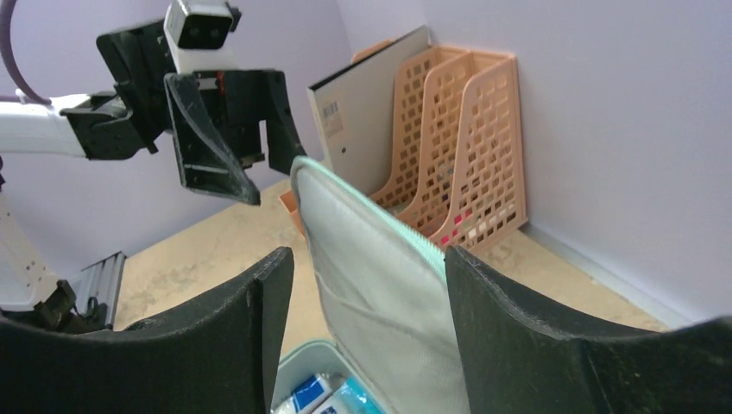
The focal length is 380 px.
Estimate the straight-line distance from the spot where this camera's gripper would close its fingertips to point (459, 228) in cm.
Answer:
41.0

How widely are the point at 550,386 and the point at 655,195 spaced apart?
0.42 meters

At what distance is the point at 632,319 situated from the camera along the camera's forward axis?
0.44m

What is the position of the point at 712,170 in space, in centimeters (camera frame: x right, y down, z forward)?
(29.8, -3.8, 32.5)

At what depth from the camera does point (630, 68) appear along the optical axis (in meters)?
0.34

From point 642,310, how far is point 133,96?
2.016 ft

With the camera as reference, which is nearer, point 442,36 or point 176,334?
point 176,334

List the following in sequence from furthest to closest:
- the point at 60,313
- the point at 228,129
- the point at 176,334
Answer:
the point at 60,313
the point at 228,129
the point at 176,334

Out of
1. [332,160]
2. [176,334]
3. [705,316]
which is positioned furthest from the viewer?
[332,160]

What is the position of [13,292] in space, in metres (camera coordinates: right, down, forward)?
(-0.539, 0.119, 0.555)

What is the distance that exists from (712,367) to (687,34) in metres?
0.37

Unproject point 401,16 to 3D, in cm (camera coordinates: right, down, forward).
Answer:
(5.0, -34.3, 65.0)

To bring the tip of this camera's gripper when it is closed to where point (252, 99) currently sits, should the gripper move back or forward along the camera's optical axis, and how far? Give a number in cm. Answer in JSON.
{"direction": "forward", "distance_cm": 21.5}

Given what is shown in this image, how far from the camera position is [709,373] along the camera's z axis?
0.04m

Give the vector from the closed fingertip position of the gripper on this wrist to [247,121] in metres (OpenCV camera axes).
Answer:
(-0.122, -0.106, 0.218)

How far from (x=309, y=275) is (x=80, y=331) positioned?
1.394 ft

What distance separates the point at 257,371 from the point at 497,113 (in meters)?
0.46

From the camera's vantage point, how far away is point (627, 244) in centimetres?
45.1

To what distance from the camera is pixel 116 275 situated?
84.5 centimetres

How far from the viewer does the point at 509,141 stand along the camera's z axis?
51.6 centimetres

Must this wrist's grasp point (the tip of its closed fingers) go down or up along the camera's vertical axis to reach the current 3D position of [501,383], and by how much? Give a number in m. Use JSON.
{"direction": "down", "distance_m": 0.023}

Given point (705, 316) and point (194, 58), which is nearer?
point (194, 58)

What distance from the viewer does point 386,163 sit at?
637 mm

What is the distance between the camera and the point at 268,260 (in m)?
0.12

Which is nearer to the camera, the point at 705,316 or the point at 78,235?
the point at 705,316

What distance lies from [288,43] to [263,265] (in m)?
0.88

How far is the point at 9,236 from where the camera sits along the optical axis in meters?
0.52
